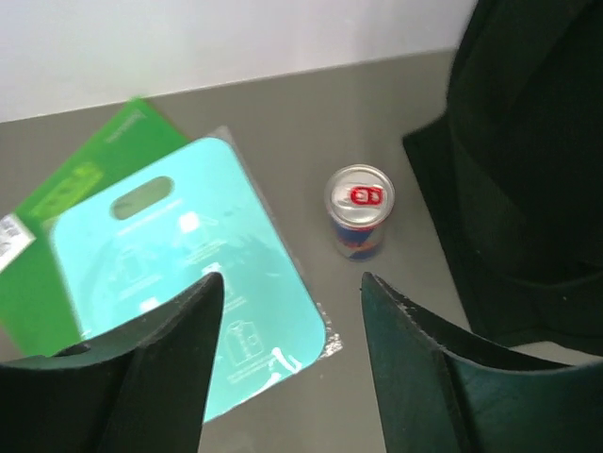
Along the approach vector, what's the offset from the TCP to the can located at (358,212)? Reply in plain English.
The can located at (358,212) is 11.0 centimetres ahead.
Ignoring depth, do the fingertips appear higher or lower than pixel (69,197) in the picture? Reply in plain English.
The fingertips are lower in the picture.
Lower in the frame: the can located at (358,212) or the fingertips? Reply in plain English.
In the frame, the fingertips appear lower than the can located at (358,212).
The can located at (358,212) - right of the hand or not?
Yes.
